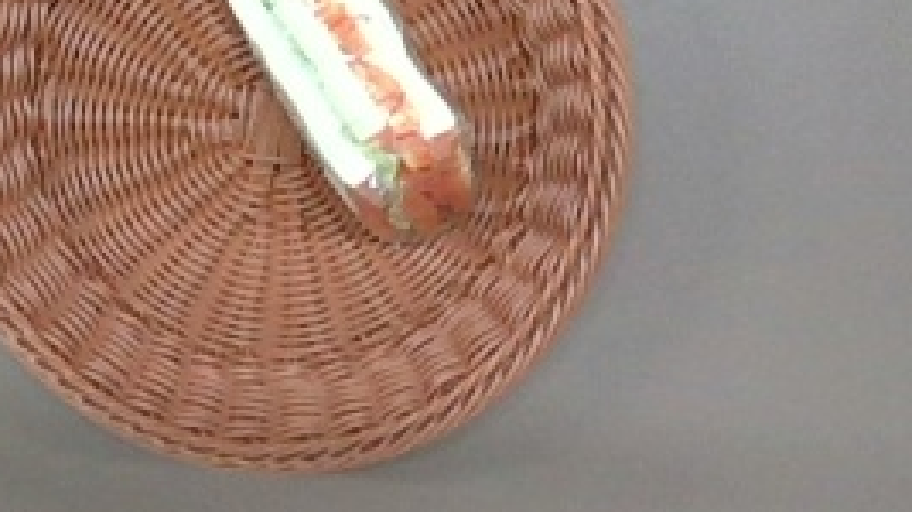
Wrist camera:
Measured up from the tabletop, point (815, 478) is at zero inches.
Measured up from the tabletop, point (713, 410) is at zero inches.
